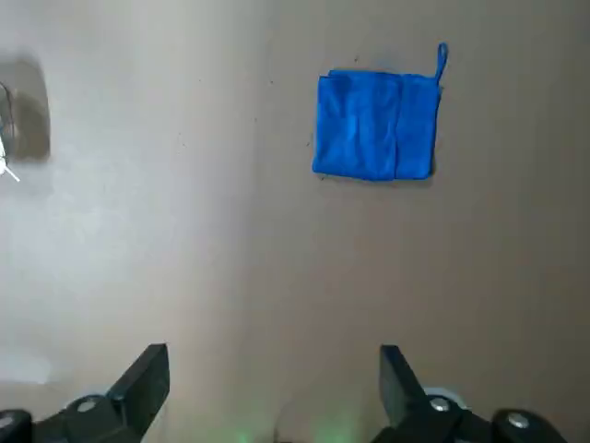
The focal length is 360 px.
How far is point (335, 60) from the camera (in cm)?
49.7
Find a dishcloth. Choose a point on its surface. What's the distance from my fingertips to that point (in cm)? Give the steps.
Where the fingertips would meet: pixel (276, 348), depth ≈ 15.6 cm
Dishcloth: pixel (377, 125), depth ≈ 50.5 cm
Forward = object depth - fingertip depth = 50.5 - 15.6 = 34.9 cm
Right of the fingertips ≈ 12.4 cm
Down from the fingertips ≈ -19.4 cm
Total distance = √(forward² + right² + down²) = √(34.9² + 12.4² + (-19.4)²) = 41.8 cm
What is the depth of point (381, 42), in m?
0.490
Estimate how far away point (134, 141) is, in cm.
53.3
